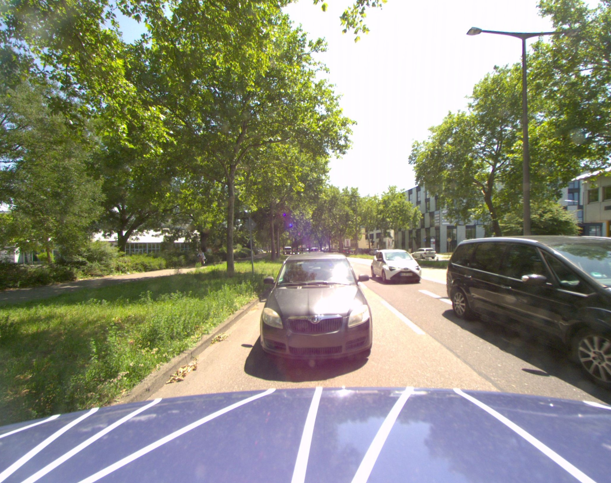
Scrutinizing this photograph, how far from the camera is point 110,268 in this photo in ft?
54.5

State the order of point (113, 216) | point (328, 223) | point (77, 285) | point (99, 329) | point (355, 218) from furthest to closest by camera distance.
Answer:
point (328, 223) → point (355, 218) → point (113, 216) → point (77, 285) → point (99, 329)

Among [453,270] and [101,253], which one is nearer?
[453,270]

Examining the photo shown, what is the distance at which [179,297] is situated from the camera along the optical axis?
852 cm

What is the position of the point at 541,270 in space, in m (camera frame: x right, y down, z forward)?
(4.34, 0.53, 4.66)

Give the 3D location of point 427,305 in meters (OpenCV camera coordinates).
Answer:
(3.53, 1.83, 7.44)

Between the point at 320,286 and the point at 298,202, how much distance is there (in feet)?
83.6

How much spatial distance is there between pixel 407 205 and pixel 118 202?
161ft

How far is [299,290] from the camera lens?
17.2 ft

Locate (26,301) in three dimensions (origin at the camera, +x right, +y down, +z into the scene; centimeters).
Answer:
(-918, 200, 937)

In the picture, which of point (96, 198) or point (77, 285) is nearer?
point (77, 285)

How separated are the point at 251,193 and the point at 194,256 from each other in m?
13.7

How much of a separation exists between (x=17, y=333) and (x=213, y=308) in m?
3.53

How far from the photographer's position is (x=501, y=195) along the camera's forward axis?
26.6m

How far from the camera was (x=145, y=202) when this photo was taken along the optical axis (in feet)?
48.9

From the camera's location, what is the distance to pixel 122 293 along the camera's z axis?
991 cm

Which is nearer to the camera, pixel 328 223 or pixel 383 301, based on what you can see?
pixel 383 301

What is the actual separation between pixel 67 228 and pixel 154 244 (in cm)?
5099

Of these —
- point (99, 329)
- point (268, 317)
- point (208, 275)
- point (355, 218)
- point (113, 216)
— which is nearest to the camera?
point (268, 317)

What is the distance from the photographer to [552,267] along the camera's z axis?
4409 mm

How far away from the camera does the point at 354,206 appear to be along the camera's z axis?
5527 cm

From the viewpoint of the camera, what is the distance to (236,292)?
324 inches

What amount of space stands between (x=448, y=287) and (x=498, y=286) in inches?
73.4
